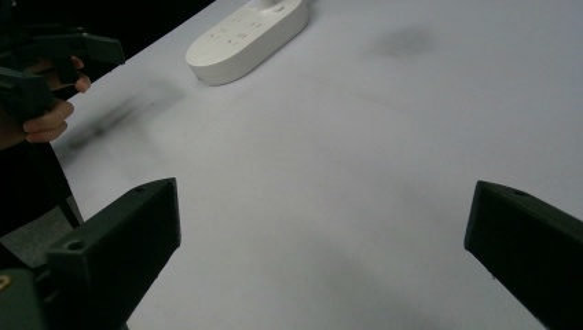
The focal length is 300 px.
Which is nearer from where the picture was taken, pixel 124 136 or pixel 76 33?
pixel 76 33

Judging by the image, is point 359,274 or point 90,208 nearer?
point 359,274

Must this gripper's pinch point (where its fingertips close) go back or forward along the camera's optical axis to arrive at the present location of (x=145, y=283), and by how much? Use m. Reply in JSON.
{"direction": "back", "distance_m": 0.038}

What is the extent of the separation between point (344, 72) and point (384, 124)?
88 millimetres

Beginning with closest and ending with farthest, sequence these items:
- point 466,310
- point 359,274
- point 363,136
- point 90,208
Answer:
point 466,310 → point 359,274 → point 363,136 → point 90,208

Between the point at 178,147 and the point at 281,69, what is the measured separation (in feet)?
0.48

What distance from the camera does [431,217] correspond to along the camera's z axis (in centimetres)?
18.5

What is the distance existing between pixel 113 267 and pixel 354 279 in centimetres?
14.4

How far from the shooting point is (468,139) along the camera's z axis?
0.688ft

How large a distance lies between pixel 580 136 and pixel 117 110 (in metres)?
0.49

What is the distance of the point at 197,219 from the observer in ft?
0.81

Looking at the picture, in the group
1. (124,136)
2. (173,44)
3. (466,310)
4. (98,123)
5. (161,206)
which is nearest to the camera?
(161,206)

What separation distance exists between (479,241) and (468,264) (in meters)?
0.09

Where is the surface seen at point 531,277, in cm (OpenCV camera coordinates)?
(5.8, 2.7, 7.2)

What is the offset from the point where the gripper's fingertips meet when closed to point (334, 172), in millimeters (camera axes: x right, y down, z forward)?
(25, -1, 118)

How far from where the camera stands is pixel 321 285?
182 millimetres

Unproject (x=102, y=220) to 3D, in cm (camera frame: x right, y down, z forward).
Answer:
(-4.4, 1.3, 6.9)

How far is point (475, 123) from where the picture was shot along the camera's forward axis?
0.22m

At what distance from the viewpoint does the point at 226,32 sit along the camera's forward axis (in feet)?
1.27

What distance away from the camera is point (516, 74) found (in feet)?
0.75

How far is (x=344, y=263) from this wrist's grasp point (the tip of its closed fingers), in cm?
9.4

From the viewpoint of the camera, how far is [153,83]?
43.4 cm

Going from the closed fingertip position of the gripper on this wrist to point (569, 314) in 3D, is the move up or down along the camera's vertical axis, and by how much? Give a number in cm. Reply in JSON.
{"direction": "down", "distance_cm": 2.6}

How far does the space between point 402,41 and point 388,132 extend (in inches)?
4.95

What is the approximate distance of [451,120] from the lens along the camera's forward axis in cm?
22.4

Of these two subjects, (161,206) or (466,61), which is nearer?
(161,206)

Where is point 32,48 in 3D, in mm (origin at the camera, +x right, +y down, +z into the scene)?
(-258, -116, 296)
